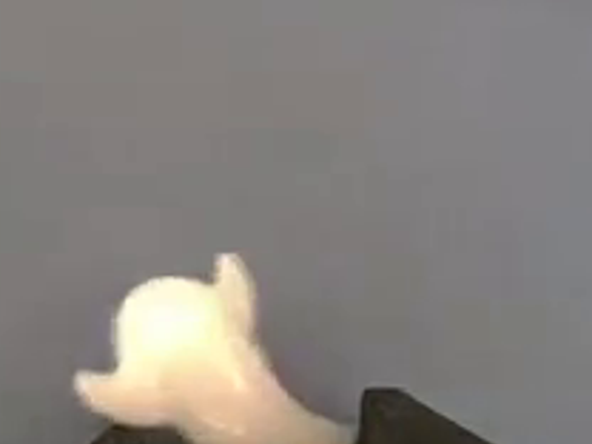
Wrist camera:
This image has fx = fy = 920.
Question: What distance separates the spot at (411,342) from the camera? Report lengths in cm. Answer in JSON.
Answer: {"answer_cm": 12.3}

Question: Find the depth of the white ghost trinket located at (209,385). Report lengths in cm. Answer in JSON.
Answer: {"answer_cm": 10.7}

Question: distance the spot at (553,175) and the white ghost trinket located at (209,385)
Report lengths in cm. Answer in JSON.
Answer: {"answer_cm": 5.9}

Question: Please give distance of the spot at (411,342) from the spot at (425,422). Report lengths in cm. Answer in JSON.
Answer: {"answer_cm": 2.8}

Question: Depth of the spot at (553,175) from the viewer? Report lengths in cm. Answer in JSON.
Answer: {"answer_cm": 13.6}

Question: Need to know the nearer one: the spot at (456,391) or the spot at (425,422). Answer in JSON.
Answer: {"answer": "spot at (425,422)"}

